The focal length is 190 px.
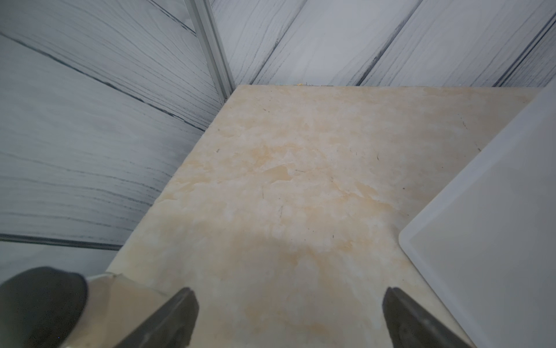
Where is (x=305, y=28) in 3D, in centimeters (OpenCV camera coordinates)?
(3.3, -23.3, 30.9)

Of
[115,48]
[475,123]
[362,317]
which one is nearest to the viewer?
[362,317]

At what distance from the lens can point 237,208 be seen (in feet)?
0.705

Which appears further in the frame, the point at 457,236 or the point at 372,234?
the point at 372,234

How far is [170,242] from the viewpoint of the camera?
0.198m

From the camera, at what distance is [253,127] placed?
0.306m

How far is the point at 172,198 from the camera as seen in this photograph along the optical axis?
0.768 ft

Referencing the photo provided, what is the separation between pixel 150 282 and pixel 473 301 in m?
0.250

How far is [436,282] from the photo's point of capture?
0.146m

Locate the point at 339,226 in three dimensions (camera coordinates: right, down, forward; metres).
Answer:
(0.054, 0.039, 0.192)

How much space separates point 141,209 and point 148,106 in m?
0.142

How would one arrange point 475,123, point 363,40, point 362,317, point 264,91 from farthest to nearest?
point 264,91
point 363,40
point 475,123
point 362,317

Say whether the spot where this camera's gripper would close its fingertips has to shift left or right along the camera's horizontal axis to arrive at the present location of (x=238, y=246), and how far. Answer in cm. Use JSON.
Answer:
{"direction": "left", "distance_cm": 4.5}

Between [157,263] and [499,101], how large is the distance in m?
0.504

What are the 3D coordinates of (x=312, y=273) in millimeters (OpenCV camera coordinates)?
(23, 72, 167)

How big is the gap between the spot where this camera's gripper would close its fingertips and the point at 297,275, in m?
0.076

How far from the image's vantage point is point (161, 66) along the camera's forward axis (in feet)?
0.987

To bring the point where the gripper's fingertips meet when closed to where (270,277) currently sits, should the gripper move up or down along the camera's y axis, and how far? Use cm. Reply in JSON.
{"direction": "down", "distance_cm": 2.5}

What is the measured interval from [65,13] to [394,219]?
388mm

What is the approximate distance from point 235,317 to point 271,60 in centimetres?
36.6

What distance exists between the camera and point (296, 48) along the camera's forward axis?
1.082 ft

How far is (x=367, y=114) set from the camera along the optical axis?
0.300m

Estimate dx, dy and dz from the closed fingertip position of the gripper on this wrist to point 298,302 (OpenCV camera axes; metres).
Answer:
(0.011, 0.037, 0.059)

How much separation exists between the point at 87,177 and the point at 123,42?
16.7 centimetres

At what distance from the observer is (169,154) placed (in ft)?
1.052

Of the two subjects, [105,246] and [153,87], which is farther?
[153,87]

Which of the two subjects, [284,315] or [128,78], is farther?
[128,78]
